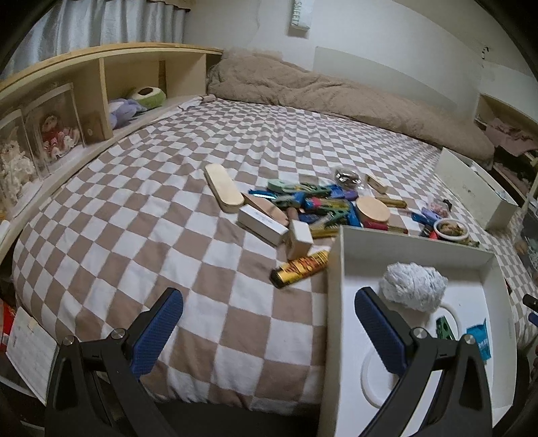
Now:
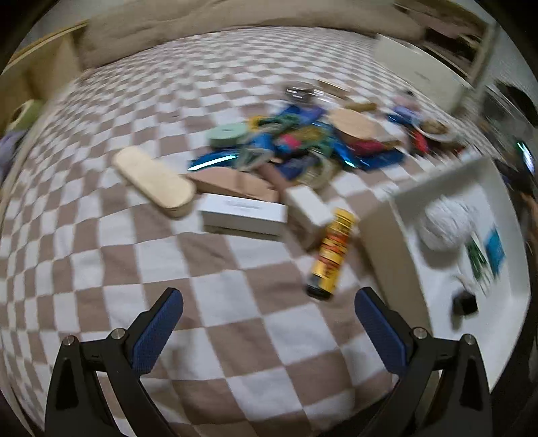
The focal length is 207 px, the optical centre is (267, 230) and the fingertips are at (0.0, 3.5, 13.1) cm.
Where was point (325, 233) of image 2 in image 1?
[305, 256]
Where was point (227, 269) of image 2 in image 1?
[235, 243]
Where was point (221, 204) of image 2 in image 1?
[252, 212]
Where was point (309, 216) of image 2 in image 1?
[295, 235]
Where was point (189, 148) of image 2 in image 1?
[254, 184]
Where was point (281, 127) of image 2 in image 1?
[314, 192]
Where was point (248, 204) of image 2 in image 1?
[266, 218]
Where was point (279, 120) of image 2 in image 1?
[316, 187]
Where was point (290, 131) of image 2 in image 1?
[320, 197]
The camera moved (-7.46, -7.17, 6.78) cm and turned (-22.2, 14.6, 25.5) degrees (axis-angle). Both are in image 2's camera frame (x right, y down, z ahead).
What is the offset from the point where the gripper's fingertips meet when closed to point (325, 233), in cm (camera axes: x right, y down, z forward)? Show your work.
Match in image 1: (305, 256)
Lens distortion: small
Without the rotation = (305, 256) rotated by (22.2, -14.6, -25.5) degrees = (243, 169)
Shift in x = 243 - 325 = -82 px
Pixels from centre = 243 - 267 = -24 px
Depth = (focal length * move right - pixels from centre * move ahead) / shift = (207 * (-7.46) - (-24) * 6.78) / (-82) = (-1544.22 - (-162.72)) / (-82) = -1381.5 / (-82) = 16.8 cm
Right of the camera ≈ 4.9 cm
Down from the camera ≈ 0.2 cm
Offset = (right, down, depth) - fingertips = (4.9, 0.2, 16.8) - (0.0, 3.5, 13.1) = (4.9, -3.3, 3.7) cm
Is that point where the fingertips would close? no
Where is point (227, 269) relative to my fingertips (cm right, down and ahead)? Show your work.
Match in image 1: (235, 243)
Lens distortion: small
Without the rotation = (235, 243) rotated by (22.2, -14.6, -25.5) degrees = (167, 188)
Shift in y = 188 - 269 = -81 px
Pixels from centre = 188 - 230 = -42 px
Depth = (focal length * move down - pixels from centre * move ahead) / shift = (207 * (-7.17) - (-42) * 6.78) / (-81) = (-1484.19 - (-284.76)) / (-81) = -1199.43 / (-81) = 14.8 cm
Right of the camera = (x - centre x) * depth / focal length = (227 - 267) * 14.8 / 207 = -2.9 cm
Down from the camera = (y - centre y) * depth / focal length = (269 - 230) * 14.8 / 207 = 2.8 cm
Offset = (right, down, depth) - fingertips = (-2.9, 2.8, 14.8) - (0.0, 3.5, 13.1) = (-2.9, -0.7, 1.7) cm
Is that point where the fingertips would close? no
